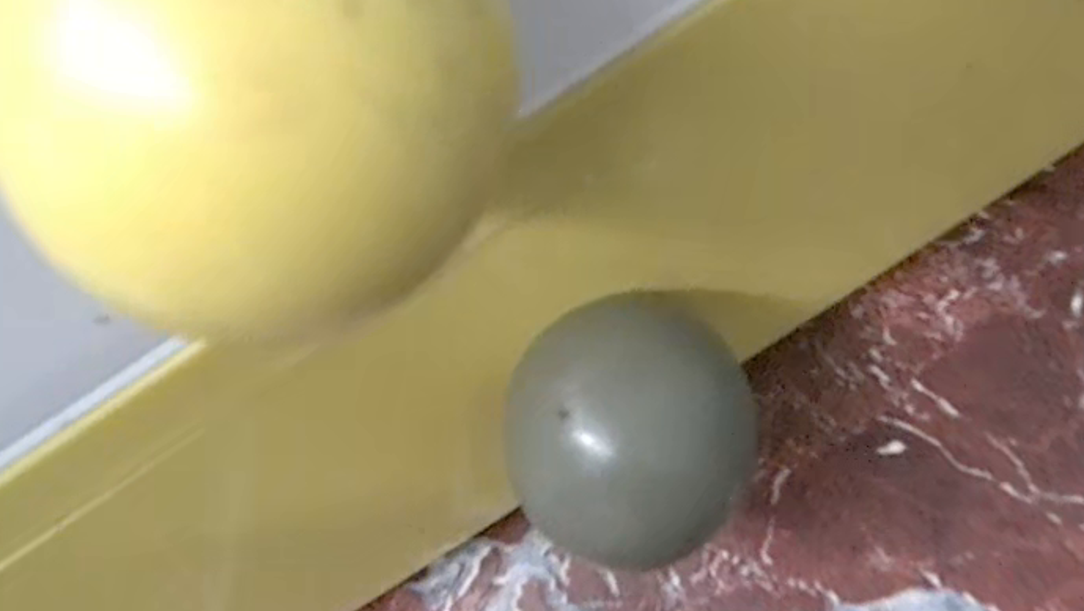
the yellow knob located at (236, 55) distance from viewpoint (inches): 1.9
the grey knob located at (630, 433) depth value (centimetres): 11.0
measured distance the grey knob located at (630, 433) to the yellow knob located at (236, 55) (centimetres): 7.0
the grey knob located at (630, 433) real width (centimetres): 2.8
